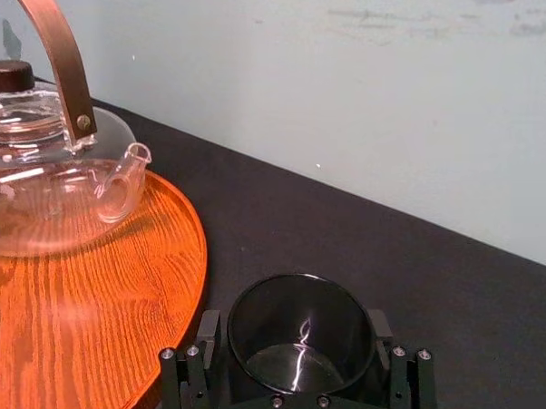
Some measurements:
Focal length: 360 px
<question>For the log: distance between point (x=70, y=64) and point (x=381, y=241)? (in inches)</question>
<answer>It's about 10.1 in.</answer>
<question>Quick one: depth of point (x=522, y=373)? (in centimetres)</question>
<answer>Roughly 20.4 cm.</answer>
